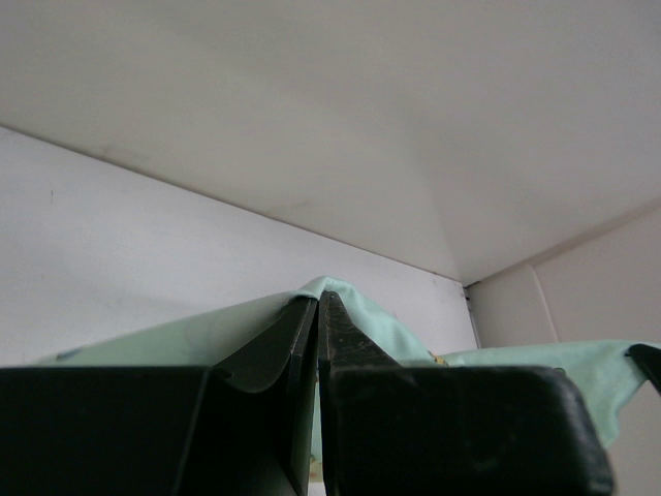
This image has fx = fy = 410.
Operator: What's the range from the camera to pixel (636, 314)?
Robot: It's roughly 72.0 centimeters from the lens.
Operator: Compared with pixel (124, 101), is pixel (614, 146) farther from the camera? True or false?
Robot: True.
Operator: Estimate the real-world distance between pixel (130, 92) and pixel (636, 314).
Robot: I get 86.0 centimeters.
